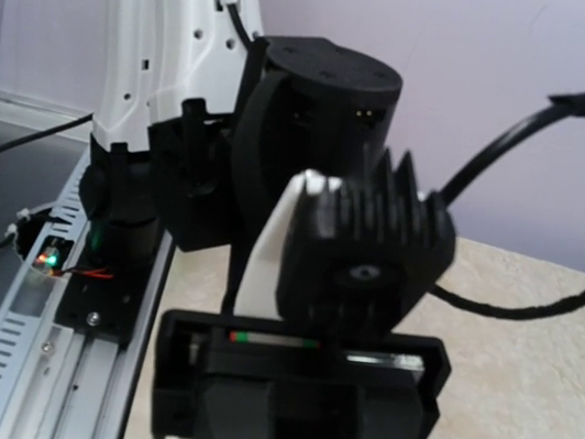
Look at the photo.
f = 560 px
Is pixel (x=437, y=18) in front of pixel (x=377, y=332), as seen from the camera?
A) No B) Yes

A

Please tell me the depth of pixel (x=250, y=304) as seen from the camera.
A) 11.4 cm B) 17.9 cm

B

Which of pixel (x=274, y=248) or pixel (x=475, y=263) is the shorter distance from the camera?
A) pixel (x=475, y=263) B) pixel (x=274, y=248)

B

Work out whether pixel (x=287, y=363) or pixel (x=317, y=262) is the more distant one.
A) pixel (x=287, y=363) B) pixel (x=317, y=262)

A

